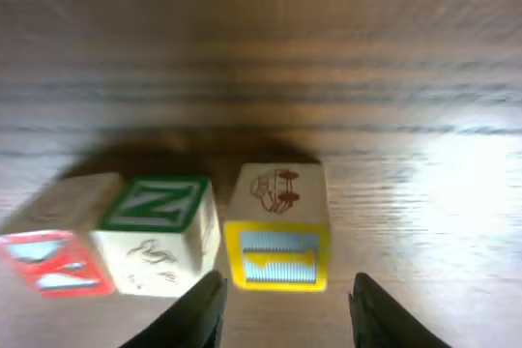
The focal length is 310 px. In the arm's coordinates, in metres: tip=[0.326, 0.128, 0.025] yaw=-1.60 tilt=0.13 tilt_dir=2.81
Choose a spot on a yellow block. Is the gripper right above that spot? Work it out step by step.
Yellow block: pixel (275, 227)
Spot straight below the gripper: (285, 282)
Offset right in the image ≈ -0.004 m
Offset up in the image ≈ 0.022 m
Image right, in the arm's axes = (cos(yaw), sin(yaw)) = (cos(-1.60), sin(-1.60)) = (-0.029, -1.000)
Image up, in the arm's axes = (-sin(yaw), cos(yaw)) = (1.000, -0.029)
Move = offset right × image right + offset up × image up = -0.004 × (-0.029, -1.000) + 0.022 × (1.000, -0.029) = (0.022, 0.003) m
Target = tip + move = (0.326, 0.128) + (0.022, 0.003) = (0.348, 0.131) m
Distance to move = √(0.022² + 0.003²) = 0.022 m
Lined up (within 0.02 m)? 0.022 ≥ 0.02, so no
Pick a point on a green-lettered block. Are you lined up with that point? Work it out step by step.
Green-lettered block: pixel (164, 232)
Spot straight below the gripper: (285, 282)
Offset right in the image ≈ -0.036 m
Offset up in the image ≈ 0.018 m
Image right, in the arm's axes = (cos(yaw), sin(yaw)) = (cos(-1.60), sin(-1.60)) = (-0.029, -1.000)
Image up, in the arm's axes = (-sin(yaw), cos(yaw)) = (1.000, -0.029)
Move = offset right × image right + offset up × image up = -0.036 × (-0.029, -1.000) + 0.018 × (1.000, -0.029) = (0.019, 0.035) m
Target = tip + move = (0.326, 0.128) + (0.019, 0.035) = (0.345, 0.163) m
Distance to move = √(0.019² + 0.035²) = 0.040 m
Lined up (within 0.02 m)? 0.040 ≥ 0.02, so no
